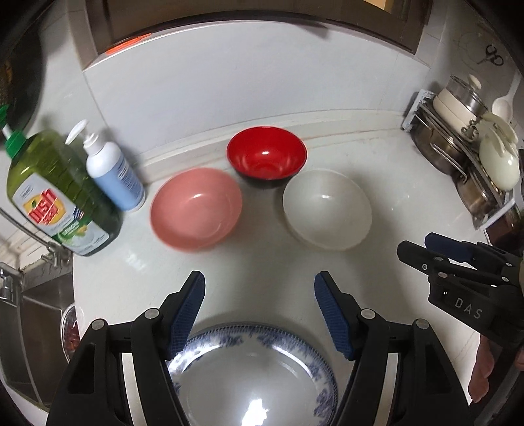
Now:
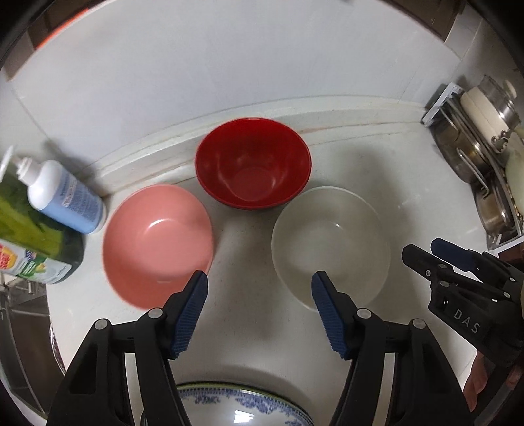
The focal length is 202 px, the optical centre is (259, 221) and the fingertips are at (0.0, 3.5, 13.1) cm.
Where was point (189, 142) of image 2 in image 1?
[218, 143]
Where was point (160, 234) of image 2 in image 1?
[197, 205]
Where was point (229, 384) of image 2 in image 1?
[251, 322]
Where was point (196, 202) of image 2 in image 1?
[228, 180]
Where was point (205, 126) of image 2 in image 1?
[230, 133]
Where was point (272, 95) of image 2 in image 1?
[277, 111]
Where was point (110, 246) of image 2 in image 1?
[156, 212]
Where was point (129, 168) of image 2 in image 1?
[169, 161]
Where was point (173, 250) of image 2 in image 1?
[207, 217]
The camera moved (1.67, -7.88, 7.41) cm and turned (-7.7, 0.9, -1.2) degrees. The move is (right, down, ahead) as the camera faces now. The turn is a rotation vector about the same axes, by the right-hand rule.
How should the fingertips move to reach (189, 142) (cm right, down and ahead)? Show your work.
Same point in image 1: (218, 143)
Lens distortion: significant, but it mostly cancels in the depth
With the camera's turn undone = (218, 143) rotated by (7.7, -0.9, 1.2) degrees = (214, 109)
Parallax in y = 109 - 142 = -33 px
Pixels from centre = 109 - 221 = -112 px
Depth = (focal length × move down - pixels from centre × move ahead) / parallax = (202 × (-7.88) - (-112) × 7.41) / (-33) = (-1591.76 - (-829.92)) / (-33) = -761.84 / (-33) = 23.1 cm
Right of the camera ≈ -8.9 cm
Down from the camera ≈ -10.0 cm
From the fingertips = (right, down, depth) - fingertips = (-8.9, -10.0, 23.1) - (0.0, 3.5, 13.1) = (-8.9, -13.5, 10.0) cm
Is that point where the fingertips would close? no
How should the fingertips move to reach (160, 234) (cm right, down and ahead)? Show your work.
Same point in image 1: (197, 205)
Lens distortion: small
With the camera's turn undone = (197, 205) rotated by (7.7, -0.9, 1.2) degrees = (193, 176)
Parallax in y = 176 - 234 = -58 px
Pixels from centre = 176 - 221 = -45 px
Depth = (focal length × move down - pixels from centre × move ahead) / parallax = (202 × (-7.88) - (-45) × 7.41) / (-58) = (-1591.76 - (-333.45)) / (-58) = -1258.31 / (-58) = 21.7 cm
Right of the camera ≈ -11.6 cm
Down from the camera ≈ 1.5 cm
From the fingertips = (right, down, depth) - fingertips = (-11.6, 1.5, 21.7) - (0.0, 3.5, 13.1) = (-11.6, -2.0, 8.6) cm
Is that point where the fingertips would close? no
